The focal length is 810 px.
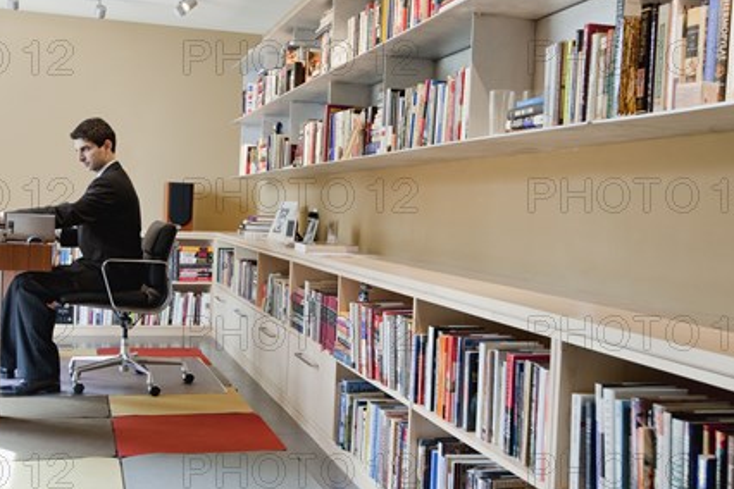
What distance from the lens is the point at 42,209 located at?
4.09m

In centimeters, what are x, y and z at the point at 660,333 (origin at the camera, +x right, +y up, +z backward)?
(60, -18, -165)

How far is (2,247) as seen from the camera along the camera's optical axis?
10.3 feet

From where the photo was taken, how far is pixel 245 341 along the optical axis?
5.30 meters

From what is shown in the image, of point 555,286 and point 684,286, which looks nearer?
point 684,286

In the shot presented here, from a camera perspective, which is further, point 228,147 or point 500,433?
point 228,147

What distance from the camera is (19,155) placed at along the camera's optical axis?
6.86 meters

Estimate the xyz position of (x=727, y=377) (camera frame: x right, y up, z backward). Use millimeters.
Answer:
(613, -227, -1384)

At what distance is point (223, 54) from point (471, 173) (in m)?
4.72

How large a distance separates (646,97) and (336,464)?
6.83ft

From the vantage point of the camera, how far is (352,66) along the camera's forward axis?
3.94 meters

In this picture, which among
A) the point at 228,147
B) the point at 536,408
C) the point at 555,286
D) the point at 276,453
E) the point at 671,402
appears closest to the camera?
the point at 671,402

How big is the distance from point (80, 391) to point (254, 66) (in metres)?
3.52

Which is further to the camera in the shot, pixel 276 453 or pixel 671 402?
pixel 276 453

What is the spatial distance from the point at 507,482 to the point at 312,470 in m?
1.33

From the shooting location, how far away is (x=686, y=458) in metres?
1.50

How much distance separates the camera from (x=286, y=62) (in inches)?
203

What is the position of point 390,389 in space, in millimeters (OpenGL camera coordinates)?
(81, -513, -2849)

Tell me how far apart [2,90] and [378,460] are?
5411mm

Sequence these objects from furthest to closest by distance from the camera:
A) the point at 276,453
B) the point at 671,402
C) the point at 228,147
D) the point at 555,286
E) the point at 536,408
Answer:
the point at 228,147 > the point at 276,453 > the point at 555,286 > the point at 536,408 > the point at 671,402

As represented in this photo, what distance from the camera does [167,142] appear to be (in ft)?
23.8

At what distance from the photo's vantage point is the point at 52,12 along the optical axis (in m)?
6.89

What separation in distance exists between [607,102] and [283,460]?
6.91 feet
